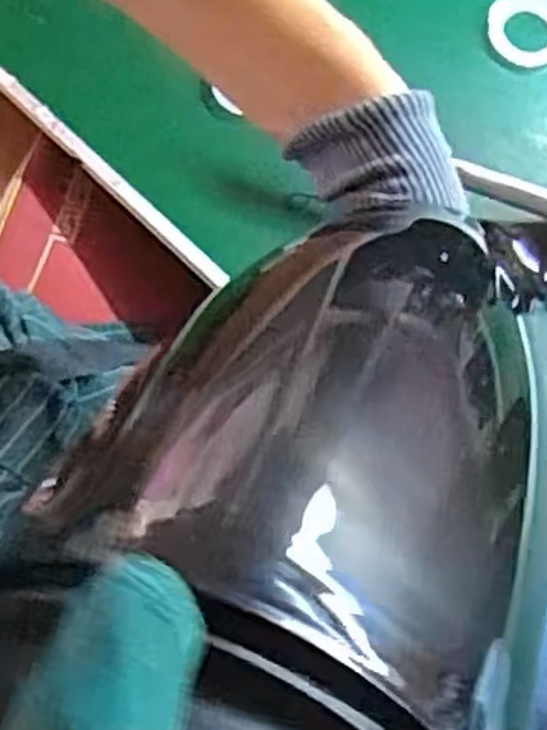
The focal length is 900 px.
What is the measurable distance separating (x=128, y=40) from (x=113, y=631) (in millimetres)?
580

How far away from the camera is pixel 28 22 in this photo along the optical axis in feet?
2.23

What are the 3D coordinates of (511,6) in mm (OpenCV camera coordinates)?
(173, -261, 628)

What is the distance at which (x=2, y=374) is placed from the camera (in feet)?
1.50

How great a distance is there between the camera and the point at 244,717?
5.93 inches

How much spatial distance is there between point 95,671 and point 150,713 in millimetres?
11

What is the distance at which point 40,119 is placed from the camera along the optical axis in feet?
2.08

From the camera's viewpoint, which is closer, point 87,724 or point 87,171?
point 87,724

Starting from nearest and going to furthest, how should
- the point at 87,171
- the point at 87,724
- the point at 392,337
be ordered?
the point at 87,724 → the point at 392,337 → the point at 87,171

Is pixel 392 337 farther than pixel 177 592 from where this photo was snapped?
Yes

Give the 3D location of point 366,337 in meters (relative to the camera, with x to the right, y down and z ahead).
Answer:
(0.034, -0.010, 0.328)

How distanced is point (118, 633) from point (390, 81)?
234 millimetres

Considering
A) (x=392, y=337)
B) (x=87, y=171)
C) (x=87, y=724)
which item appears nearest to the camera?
(x=87, y=724)

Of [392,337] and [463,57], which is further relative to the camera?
[463,57]

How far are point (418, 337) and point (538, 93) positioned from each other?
363 millimetres

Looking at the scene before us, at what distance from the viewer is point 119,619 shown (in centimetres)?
13.9

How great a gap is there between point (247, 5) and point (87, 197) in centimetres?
34.3

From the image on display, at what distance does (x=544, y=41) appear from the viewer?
24.85 inches

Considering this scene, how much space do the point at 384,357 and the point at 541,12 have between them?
42.0 centimetres

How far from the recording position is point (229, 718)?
0.15 m

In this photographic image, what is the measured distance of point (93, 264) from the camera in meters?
0.65

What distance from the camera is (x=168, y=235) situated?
0.61m

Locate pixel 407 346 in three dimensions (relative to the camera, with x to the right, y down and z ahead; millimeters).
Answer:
(50, -7, 332)
